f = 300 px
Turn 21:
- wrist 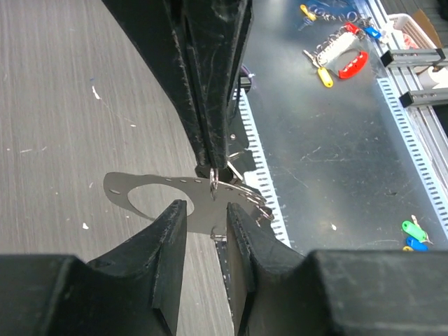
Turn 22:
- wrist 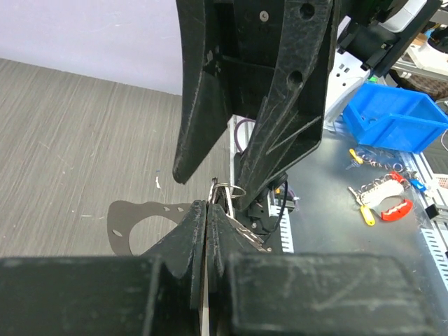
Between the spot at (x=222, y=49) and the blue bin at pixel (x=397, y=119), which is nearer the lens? The spot at (x=222, y=49)
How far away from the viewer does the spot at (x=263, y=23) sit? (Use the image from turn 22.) About 17.4 cm
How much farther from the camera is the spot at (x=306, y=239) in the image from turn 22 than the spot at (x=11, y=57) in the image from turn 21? 12.1 cm
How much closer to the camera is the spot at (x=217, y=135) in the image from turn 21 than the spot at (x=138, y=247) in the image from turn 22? 38.9 cm
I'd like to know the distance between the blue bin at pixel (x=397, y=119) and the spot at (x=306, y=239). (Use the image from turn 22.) About 40.7 cm
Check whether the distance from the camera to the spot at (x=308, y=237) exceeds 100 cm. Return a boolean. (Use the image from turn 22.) False
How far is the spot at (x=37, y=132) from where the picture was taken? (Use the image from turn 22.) About 60.5 cm
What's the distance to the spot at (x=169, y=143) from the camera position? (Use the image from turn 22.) About 68.2 cm
